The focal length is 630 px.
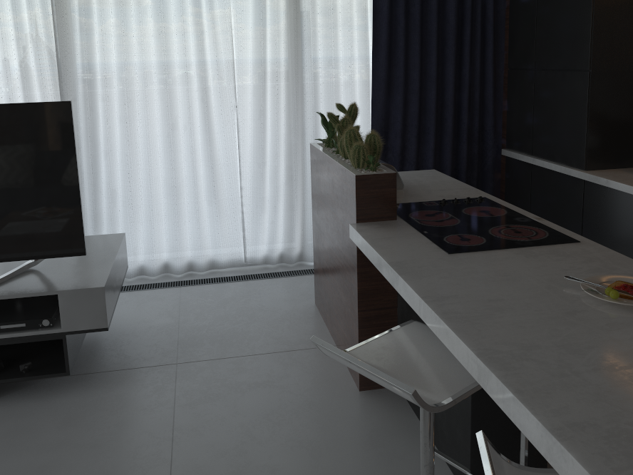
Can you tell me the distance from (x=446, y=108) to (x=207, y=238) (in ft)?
6.21

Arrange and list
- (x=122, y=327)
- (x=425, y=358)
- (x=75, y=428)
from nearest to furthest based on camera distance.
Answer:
1. (x=425, y=358)
2. (x=75, y=428)
3. (x=122, y=327)

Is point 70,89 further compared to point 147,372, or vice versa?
point 70,89

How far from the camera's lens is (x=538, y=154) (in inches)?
159

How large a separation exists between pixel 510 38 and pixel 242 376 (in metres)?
2.87

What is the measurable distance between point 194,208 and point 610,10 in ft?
9.17

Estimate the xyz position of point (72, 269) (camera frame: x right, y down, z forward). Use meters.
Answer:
(-1.14, 0.15, 2.97)

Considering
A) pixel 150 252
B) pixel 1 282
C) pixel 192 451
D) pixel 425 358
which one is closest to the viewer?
pixel 425 358

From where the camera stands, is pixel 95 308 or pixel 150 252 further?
pixel 150 252

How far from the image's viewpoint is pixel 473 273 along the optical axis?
2.01m

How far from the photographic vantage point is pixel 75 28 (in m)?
3.84

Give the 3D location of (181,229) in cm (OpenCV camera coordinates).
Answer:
(-91, -6, 426)

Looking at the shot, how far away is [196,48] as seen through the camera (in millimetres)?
3972

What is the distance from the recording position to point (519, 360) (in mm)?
1461

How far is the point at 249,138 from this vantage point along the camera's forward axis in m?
4.23

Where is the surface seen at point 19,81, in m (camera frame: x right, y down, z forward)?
(-1.88, -0.98, 3.88)

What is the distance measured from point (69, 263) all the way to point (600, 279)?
7.66 ft

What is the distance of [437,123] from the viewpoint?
4.42m

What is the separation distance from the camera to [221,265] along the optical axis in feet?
14.4

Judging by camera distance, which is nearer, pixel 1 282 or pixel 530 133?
pixel 1 282

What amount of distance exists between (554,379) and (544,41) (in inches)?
118

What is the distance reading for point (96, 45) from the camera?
389 centimetres

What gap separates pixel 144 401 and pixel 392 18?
2847 mm
